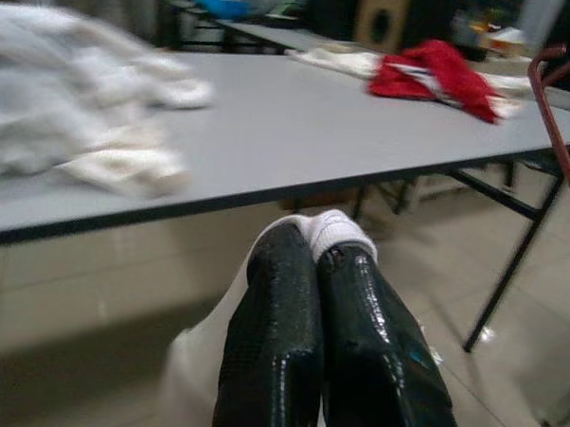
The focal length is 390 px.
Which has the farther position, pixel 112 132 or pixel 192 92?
pixel 192 92

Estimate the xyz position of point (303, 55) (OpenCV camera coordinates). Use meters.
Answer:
(0.047, -0.402, 0.985)

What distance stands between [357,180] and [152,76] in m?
0.331

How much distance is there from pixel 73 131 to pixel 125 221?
110 millimetres

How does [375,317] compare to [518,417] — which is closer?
[375,317]

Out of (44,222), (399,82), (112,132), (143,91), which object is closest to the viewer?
(44,222)

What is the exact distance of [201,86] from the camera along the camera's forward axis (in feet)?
1.902

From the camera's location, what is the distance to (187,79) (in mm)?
607

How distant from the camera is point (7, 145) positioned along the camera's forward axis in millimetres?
323

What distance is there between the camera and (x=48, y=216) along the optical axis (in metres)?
0.285

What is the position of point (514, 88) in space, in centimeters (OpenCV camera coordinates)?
(54.8, -29.9, 92.4)

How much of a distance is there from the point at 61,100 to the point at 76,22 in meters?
0.166

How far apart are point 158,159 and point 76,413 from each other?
0.747 meters

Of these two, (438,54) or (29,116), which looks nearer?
(29,116)

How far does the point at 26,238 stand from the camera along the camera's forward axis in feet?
0.920

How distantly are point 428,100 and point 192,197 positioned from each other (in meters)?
0.630

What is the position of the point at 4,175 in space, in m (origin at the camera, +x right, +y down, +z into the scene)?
(-0.239, -0.032, 0.324)

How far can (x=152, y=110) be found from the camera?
51.7cm

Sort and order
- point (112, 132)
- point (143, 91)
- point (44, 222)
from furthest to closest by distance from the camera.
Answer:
1. point (143, 91)
2. point (112, 132)
3. point (44, 222)

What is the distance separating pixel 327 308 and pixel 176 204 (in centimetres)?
28.3

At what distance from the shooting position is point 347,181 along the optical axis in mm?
425

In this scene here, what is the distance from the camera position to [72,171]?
13.16 inches

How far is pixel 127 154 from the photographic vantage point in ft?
1.173
